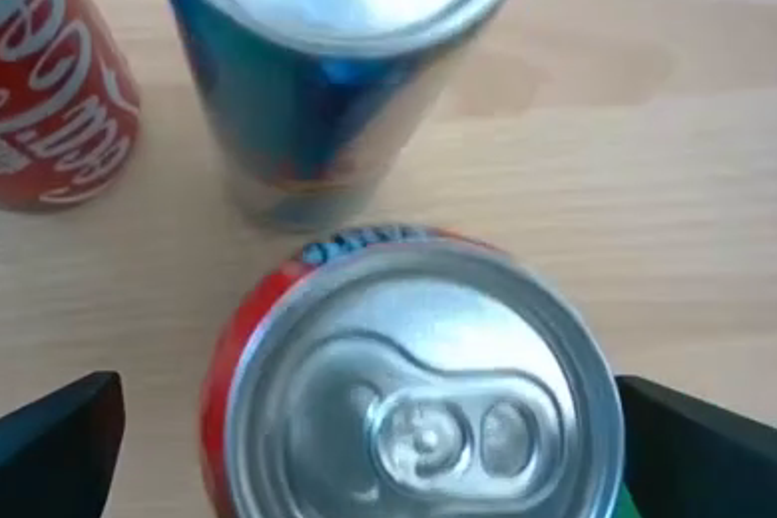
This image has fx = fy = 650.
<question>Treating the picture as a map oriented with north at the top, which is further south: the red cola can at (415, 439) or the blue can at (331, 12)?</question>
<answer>the red cola can</answer>
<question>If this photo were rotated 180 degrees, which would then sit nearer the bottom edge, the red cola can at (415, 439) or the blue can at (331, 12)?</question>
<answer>the blue can</answer>
